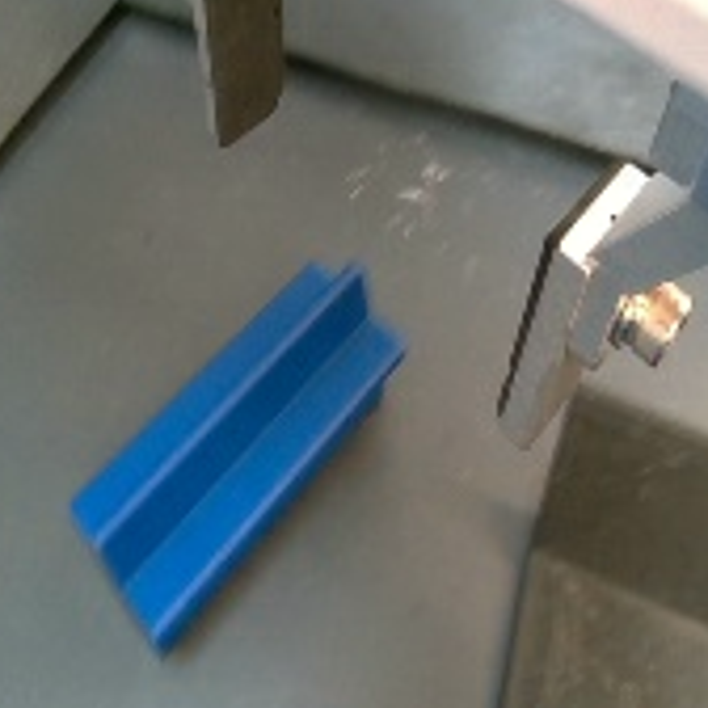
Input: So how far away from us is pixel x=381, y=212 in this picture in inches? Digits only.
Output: 11.1
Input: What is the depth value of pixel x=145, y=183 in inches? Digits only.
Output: 11.3
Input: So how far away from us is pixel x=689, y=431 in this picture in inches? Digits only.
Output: 7.4
